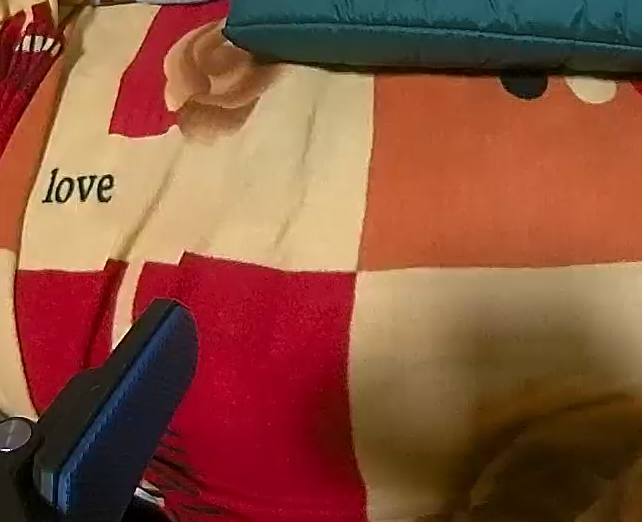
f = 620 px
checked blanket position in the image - 605,184
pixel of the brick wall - No brick wall in view.
